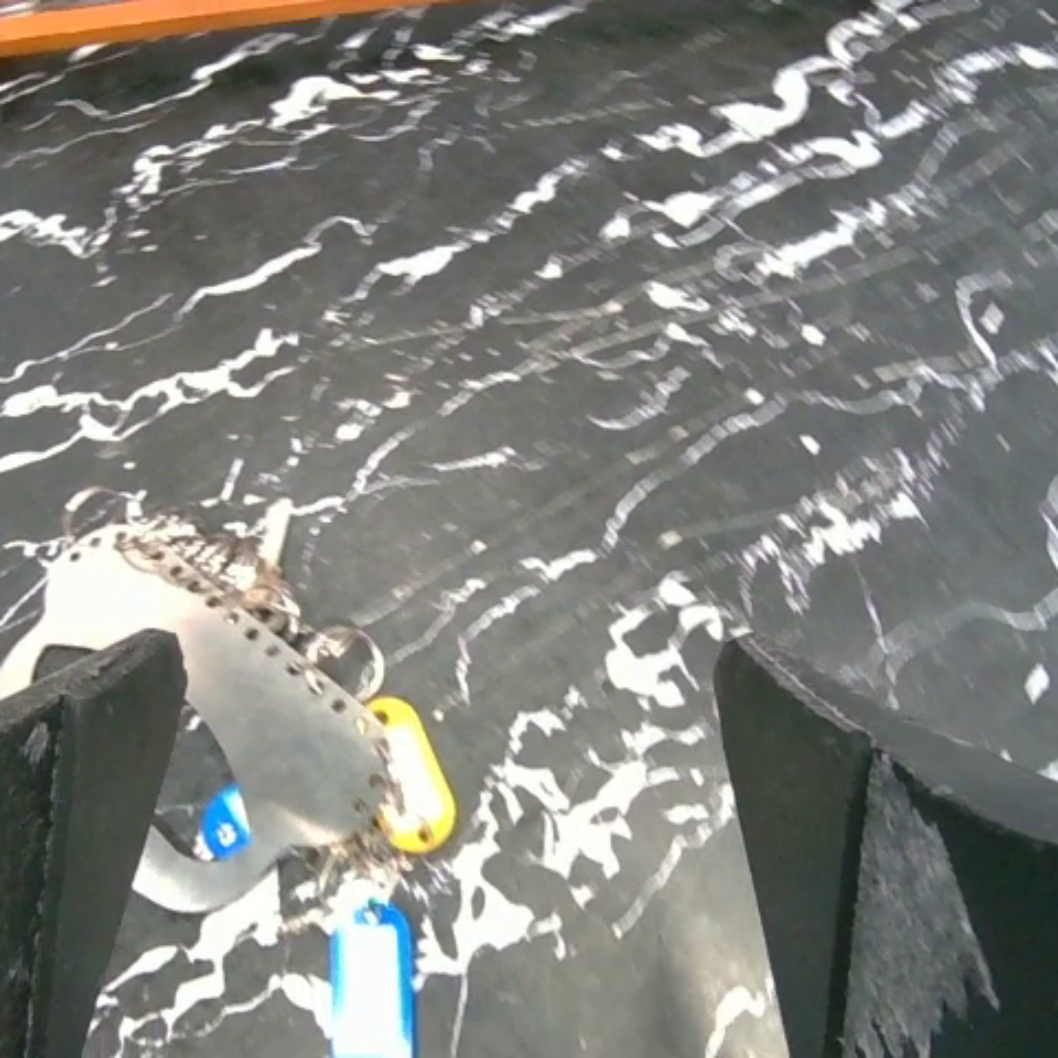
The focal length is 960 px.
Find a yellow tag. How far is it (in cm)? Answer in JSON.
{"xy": [419, 810], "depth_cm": 27.7}
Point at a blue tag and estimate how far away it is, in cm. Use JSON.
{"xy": [373, 959], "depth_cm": 25.8}
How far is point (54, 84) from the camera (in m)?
0.47
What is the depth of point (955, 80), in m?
0.41
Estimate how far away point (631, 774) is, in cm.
27.8
